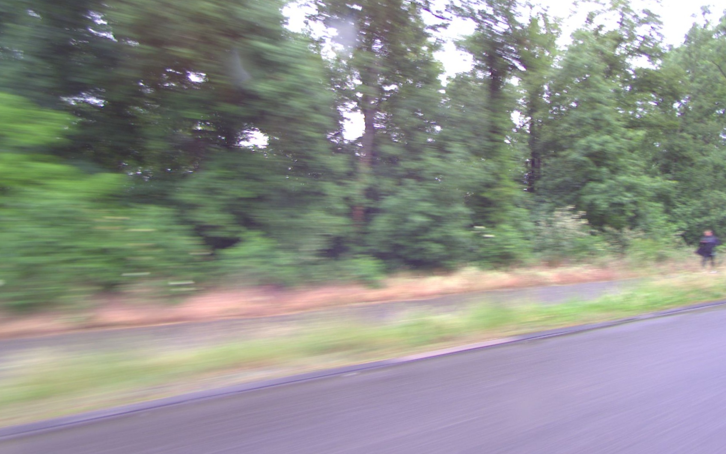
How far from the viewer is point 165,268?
883cm

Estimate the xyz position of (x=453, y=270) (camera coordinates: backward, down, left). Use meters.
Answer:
(-13.95, 1.38, -3.00)

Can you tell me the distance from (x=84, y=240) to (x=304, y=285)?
486cm

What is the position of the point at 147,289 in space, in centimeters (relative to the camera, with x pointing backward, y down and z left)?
(-835, 118, 425)

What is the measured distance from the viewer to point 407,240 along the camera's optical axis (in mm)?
13767

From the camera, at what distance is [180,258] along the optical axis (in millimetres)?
9157

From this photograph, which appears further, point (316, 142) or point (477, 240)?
point (477, 240)

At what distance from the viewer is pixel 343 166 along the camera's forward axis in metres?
13.9

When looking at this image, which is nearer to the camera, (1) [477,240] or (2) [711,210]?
(1) [477,240]

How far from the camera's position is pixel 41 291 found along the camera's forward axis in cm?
749

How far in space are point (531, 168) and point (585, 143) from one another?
1624 centimetres

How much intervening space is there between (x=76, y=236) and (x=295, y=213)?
650 cm

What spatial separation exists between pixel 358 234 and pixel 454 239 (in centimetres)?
532

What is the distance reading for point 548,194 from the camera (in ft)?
77.7

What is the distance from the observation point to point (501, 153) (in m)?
16.4

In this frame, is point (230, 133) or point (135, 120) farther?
point (230, 133)

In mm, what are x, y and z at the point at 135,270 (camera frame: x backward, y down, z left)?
(-8471, 822, 4542)

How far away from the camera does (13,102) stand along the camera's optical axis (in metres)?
9.75

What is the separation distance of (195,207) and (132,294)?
2786 mm

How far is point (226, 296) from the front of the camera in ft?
29.1

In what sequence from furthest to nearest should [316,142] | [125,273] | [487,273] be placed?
[316,142]
[487,273]
[125,273]

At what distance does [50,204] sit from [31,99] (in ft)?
18.2

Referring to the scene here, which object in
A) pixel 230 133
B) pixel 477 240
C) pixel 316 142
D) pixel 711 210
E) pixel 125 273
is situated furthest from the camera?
pixel 711 210
